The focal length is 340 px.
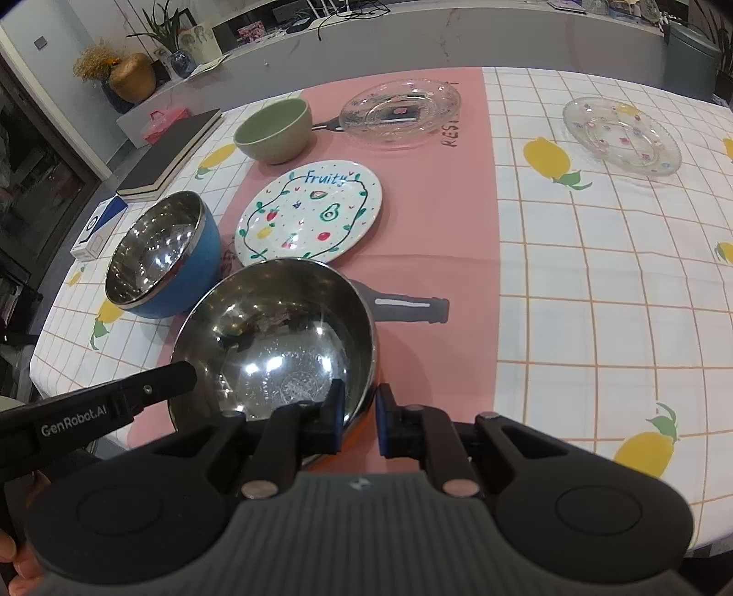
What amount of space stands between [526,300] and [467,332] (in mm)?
48

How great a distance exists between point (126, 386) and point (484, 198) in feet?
0.927

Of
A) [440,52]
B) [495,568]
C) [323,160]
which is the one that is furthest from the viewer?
[440,52]

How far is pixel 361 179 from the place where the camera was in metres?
0.305

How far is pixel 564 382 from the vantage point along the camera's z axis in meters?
0.185

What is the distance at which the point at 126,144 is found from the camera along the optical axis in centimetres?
187.8

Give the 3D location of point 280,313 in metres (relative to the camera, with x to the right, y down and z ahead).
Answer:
(-0.047, 0.002, 0.193)

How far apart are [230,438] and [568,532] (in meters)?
0.075

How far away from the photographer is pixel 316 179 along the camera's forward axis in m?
0.331

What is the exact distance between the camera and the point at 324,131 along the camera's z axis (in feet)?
1.274

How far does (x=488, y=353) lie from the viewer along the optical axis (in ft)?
0.686

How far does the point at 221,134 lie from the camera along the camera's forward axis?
0.490 m

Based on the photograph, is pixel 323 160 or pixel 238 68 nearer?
pixel 323 160

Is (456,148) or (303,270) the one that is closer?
(303,270)

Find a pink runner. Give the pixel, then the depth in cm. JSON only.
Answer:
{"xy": [435, 220], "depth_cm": 27.1}

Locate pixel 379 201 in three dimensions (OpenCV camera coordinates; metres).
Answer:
(0.015, -0.092, 0.281)

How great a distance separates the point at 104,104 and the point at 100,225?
2232mm

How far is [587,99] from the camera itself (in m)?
0.280
